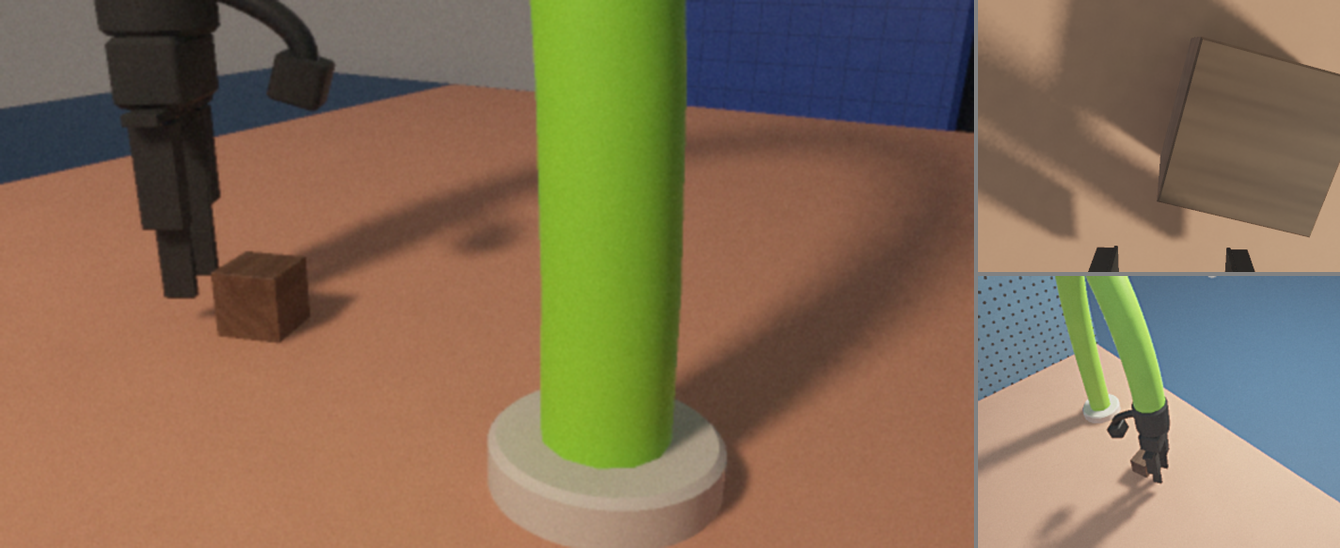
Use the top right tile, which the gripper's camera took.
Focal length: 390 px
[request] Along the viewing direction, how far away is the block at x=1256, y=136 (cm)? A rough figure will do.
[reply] 8 centimeters.
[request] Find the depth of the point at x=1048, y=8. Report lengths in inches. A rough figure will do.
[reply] 4 inches.
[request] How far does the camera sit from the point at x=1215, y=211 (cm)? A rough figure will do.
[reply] 9 centimeters.
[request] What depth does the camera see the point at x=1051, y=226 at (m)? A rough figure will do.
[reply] 0.13 meters.
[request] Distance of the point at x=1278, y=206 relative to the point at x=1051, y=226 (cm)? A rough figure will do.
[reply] 8 centimeters.
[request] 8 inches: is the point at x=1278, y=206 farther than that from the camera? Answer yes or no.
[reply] No.
